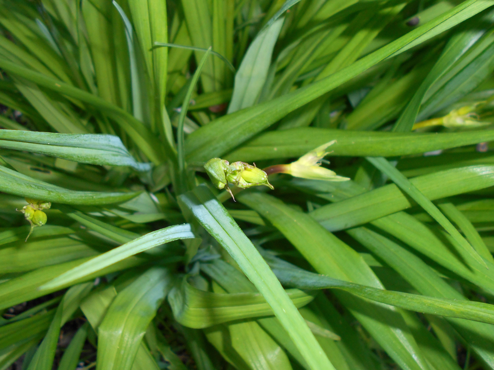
[request] Which of the folded leaf near (221, 305) and the strap-shaped leaf near (122, 253) is the camera farther from?
[reply] the folded leaf
[request] Give me the depth of the green seed pod near (253, 177).
[reply] 16.1 cm
[request] Guess how far the spot at (103, 52) is from the lens.
[reply] 31.5 cm
[request] Work out how far the spot at (91, 8) is from the camera's viewpoint.
[reply] 29.2 cm
[request] Farther one, the spot at (92, 24) or the spot at (244, 259)?
[reply] the spot at (92, 24)
[request] Q: distance between the folded leaf near (221, 305) and the strap-shaped leaf near (122, 253)?
[reply] 10.7 cm
